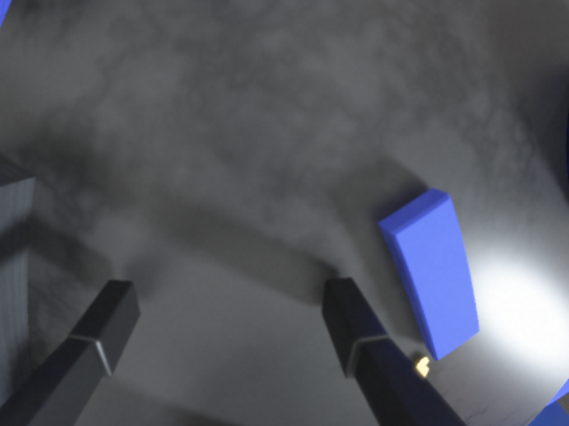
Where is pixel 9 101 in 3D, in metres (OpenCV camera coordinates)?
(-0.097, -0.041, 0.068)

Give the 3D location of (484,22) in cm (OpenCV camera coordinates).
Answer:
(7.7, -6.8, 7.7)

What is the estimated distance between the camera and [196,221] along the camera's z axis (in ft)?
0.286

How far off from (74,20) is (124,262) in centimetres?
8.5

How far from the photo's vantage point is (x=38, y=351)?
0.319ft

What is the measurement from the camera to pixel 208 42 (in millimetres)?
73

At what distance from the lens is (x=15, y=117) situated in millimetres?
70

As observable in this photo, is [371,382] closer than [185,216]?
Yes

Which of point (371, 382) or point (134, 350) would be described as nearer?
point (371, 382)

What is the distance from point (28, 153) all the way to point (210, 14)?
0.256 ft

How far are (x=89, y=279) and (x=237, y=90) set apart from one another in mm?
83

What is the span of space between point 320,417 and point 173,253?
104 mm

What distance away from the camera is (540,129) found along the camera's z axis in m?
0.090

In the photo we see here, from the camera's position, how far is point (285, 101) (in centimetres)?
8.0

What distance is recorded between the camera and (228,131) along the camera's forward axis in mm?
81

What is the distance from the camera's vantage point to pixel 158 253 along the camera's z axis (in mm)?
89
